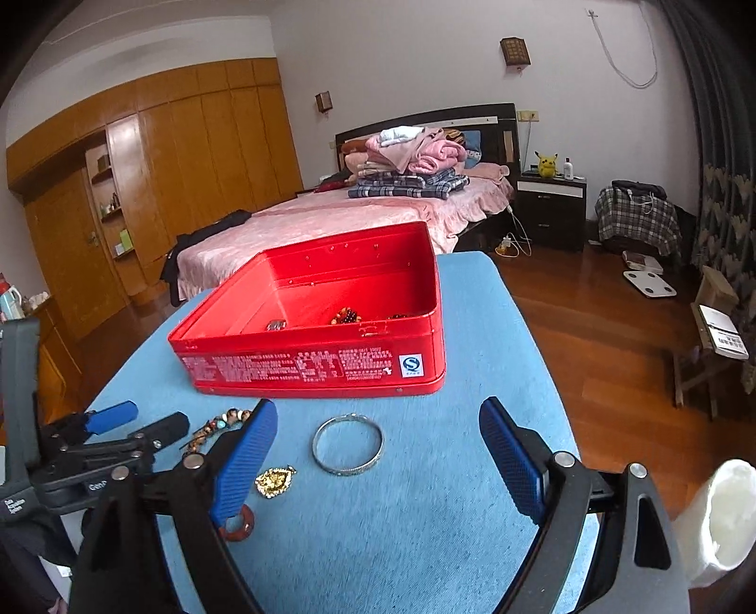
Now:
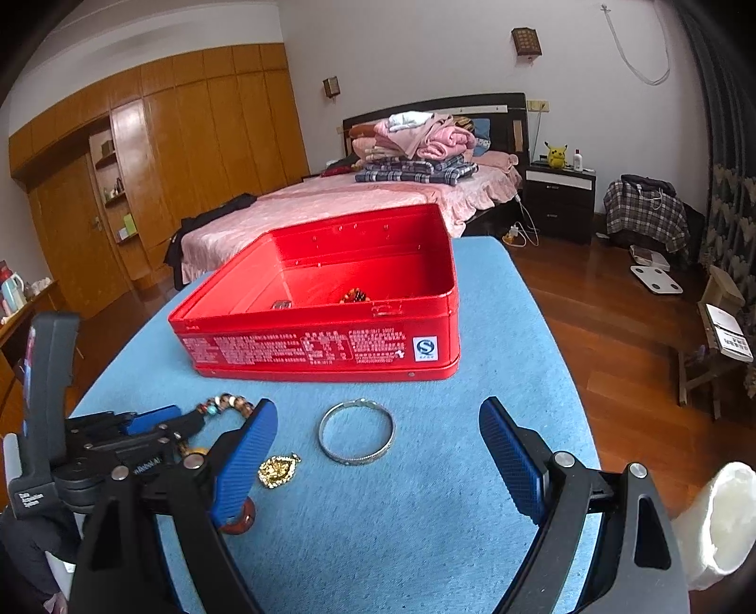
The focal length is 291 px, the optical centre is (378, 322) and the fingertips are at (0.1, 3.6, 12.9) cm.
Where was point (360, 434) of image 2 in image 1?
[352, 447]
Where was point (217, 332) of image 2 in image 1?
[215, 352]
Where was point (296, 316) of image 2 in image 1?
[290, 336]
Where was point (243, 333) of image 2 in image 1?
[240, 353]
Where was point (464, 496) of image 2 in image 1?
[449, 503]
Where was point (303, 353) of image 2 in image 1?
[297, 371]
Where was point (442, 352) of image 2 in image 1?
[427, 368]
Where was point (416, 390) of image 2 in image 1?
[403, 405]
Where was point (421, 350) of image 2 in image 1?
[407, 367]
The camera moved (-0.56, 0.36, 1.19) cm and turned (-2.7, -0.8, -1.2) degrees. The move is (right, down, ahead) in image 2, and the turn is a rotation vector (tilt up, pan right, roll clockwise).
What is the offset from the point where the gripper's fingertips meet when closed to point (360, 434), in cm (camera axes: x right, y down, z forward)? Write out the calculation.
Same point in image 1: (352, 447)
Lens distortion: small
Without the rotation = (352, 447) rotated by (2.7, 0.8, 1.2) degrees = (354, 430)
Shift in x = 354 - 360 = -6 px, too small to triangulate
Estimated depth ~ 17.4 cm
Right of the camera ~ -1.1 cm
Down from the camera ~ 7.1 cm
From the fingertips = (right, down, depth) - fingertips = (-1.1, 7.1, 17.4) - (0.1, 3.6, 12.9) = (-1.2, 3.5, 4.5) cm
If I closed now, would that point be between the fingertips? no
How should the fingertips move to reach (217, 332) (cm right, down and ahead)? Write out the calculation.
Same point in image 1: (215, 352)
Lens distortion: too large to triangulate
Estimated depth ~ 20.3 cm
Right of the camera ~ -12.6 cm
Down from the camera ~ 0.8 cm
From the fingertips = (right, down, depth) - fingertips = (-12.6, 0.8, 20.3) - (0.1, 3.6, 12.9) = (-12.7, -2.8, 7.4) cm
If I closed now, would that point be between the fingertips? no
